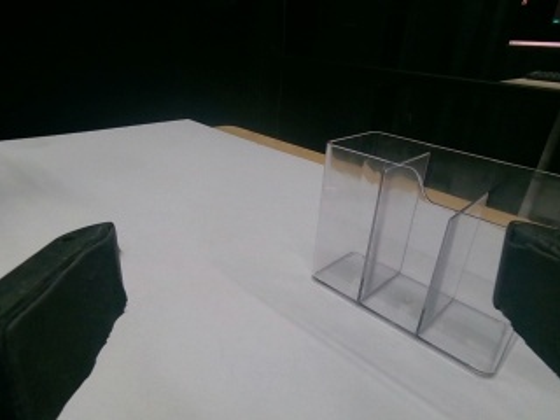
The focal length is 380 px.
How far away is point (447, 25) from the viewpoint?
1.846 metres

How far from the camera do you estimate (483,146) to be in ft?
6.309

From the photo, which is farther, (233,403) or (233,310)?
(233,310)

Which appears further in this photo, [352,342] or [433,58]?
[433,58]

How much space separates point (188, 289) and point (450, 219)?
16.9 centimetres

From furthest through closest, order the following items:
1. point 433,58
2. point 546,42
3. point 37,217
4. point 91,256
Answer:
point 433,58, point 546,42, point 37,217, point 91,256

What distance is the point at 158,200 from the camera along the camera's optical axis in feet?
1.269

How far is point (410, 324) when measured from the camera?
0.231 meters

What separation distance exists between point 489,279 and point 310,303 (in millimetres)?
110

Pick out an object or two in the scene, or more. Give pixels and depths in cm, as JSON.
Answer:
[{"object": "organizer", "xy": [429, 245], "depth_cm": 20.6}]

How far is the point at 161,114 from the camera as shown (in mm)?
1259

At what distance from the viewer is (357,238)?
24.1cm

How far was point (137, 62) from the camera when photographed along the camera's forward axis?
1126 millimetres

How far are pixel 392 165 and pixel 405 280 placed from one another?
0.068 metres

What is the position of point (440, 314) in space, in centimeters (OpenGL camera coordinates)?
(8.9, -5.8, -21.3)

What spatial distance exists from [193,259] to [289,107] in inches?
55.17

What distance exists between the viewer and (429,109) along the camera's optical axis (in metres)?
2.040

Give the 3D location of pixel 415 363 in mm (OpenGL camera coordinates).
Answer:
(76, -86, -215)
